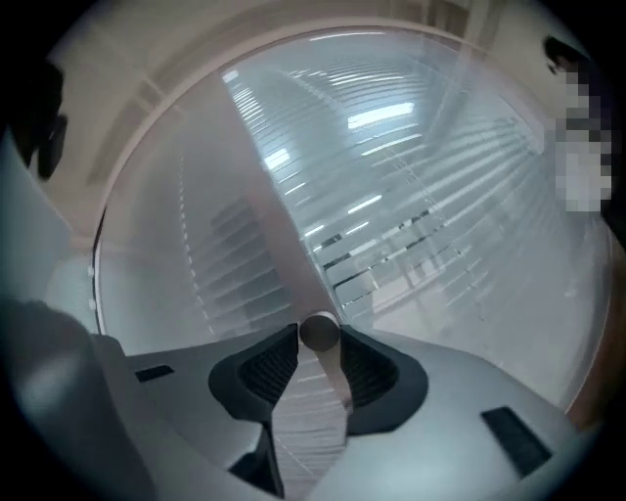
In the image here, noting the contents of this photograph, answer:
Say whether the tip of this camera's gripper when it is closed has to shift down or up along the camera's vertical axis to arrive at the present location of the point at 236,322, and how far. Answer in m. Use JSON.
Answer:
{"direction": "down", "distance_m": 0.030}

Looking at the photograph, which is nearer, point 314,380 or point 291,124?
point 314,380

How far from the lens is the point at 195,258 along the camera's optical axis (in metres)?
0.175

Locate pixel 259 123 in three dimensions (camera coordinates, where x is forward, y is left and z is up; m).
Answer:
(0.176, 0.086, 0.196)

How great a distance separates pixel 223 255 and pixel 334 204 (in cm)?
14.2

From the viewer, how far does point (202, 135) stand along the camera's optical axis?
19.4 centimetres

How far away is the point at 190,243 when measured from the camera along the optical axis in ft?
0.589

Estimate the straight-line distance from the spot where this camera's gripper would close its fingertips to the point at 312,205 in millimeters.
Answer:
110

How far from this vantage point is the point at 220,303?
0.158 m

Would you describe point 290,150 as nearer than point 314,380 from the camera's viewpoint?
No

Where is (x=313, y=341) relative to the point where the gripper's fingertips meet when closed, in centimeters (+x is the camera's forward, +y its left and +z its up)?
(-0.7, -0.5, -1.4)

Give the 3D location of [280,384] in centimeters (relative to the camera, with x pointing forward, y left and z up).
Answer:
(7.6, 2.3, -8.7)

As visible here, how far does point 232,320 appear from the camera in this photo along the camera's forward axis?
0.153 m

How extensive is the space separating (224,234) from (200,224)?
55 millimetres

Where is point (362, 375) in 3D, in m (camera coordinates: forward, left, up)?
(0.070, -0.028, -0.074)

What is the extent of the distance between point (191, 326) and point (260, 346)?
18.9cm

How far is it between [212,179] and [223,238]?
0.311ft

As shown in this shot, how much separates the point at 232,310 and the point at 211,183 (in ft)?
0.578

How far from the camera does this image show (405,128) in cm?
14.0

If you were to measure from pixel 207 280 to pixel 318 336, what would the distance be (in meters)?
0.159

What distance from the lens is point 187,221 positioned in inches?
7.22

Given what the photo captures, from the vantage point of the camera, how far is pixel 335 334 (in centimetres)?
9.8

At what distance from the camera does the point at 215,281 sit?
0.162 meters
